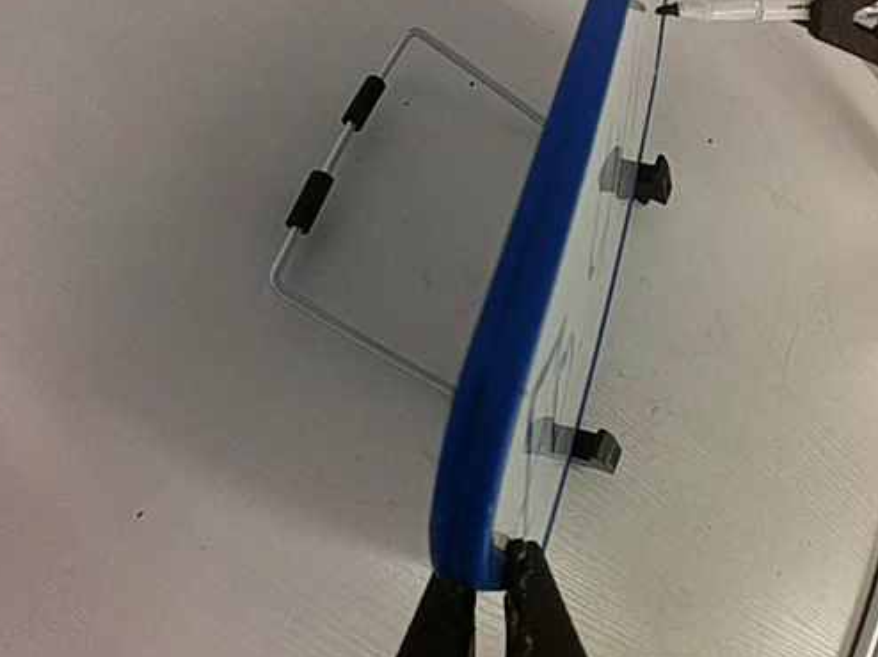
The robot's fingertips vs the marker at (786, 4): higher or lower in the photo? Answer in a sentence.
The robot's fingertips are lower in the photo.
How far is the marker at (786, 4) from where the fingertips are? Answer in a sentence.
The distance separating the marker at (786, 4) from the fingertips is 18.1 cm.
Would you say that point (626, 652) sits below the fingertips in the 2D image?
Yes.
